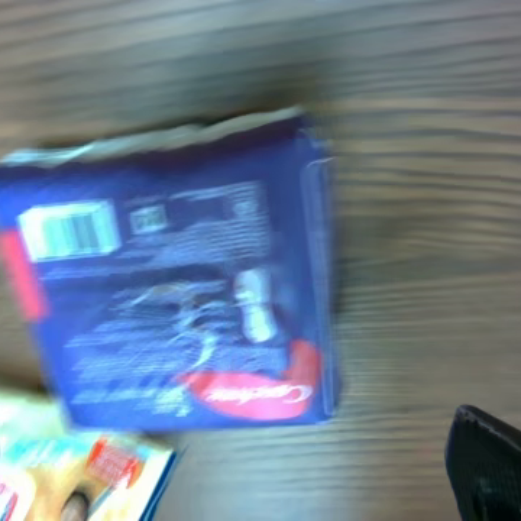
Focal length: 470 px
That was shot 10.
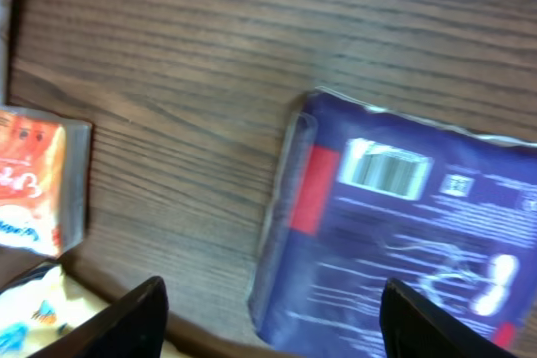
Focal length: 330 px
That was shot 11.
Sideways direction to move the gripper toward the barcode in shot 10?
left
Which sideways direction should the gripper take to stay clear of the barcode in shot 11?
left
